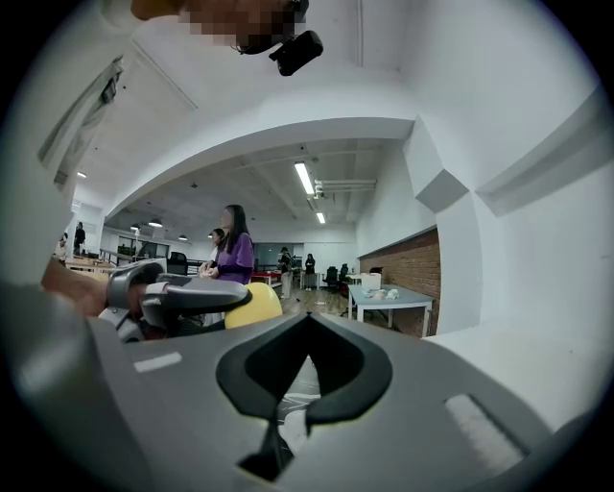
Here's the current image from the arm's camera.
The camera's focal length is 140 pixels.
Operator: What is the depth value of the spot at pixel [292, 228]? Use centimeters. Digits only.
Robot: 601.4
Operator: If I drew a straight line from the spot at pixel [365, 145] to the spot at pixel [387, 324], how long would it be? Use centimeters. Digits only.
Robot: 321.4
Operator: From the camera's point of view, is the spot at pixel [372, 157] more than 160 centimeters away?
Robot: Yep.
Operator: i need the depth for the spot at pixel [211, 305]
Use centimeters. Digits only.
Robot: 10.3
